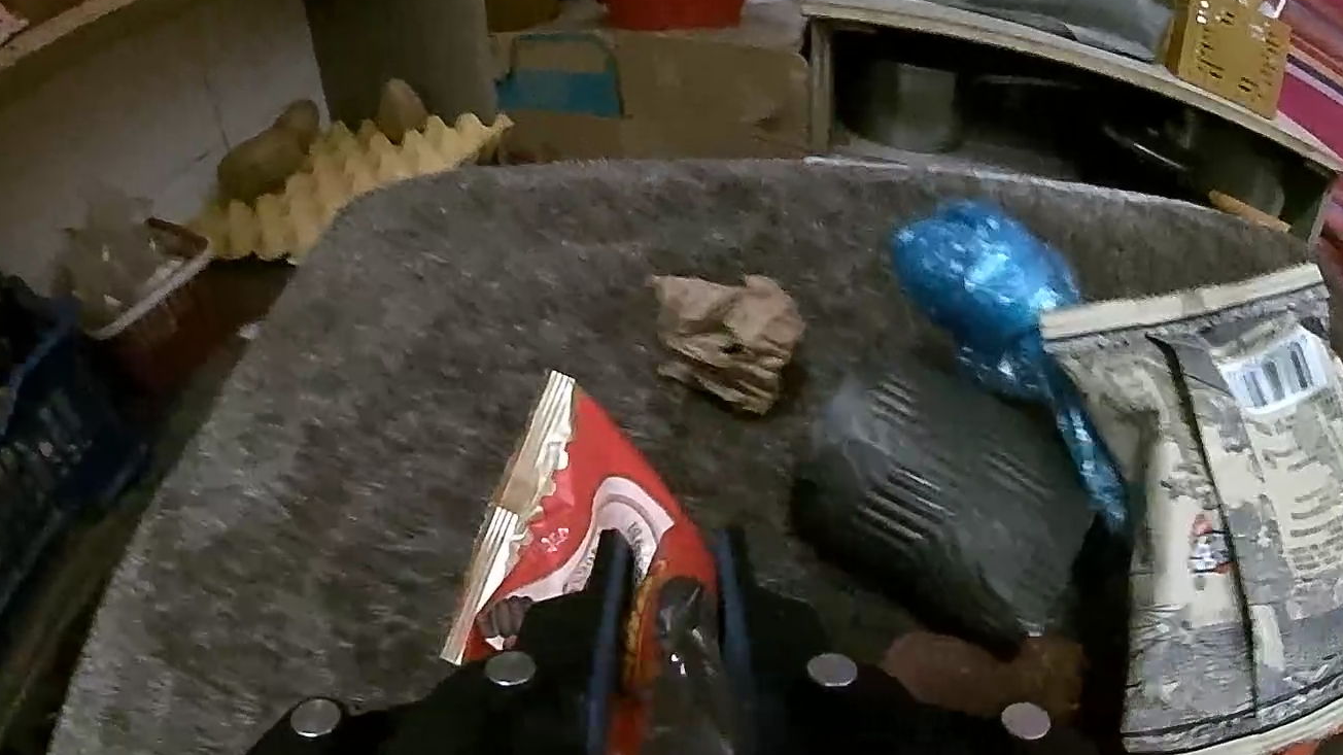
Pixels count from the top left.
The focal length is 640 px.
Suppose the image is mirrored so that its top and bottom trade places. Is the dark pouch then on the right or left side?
right
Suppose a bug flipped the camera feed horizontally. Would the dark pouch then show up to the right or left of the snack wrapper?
left
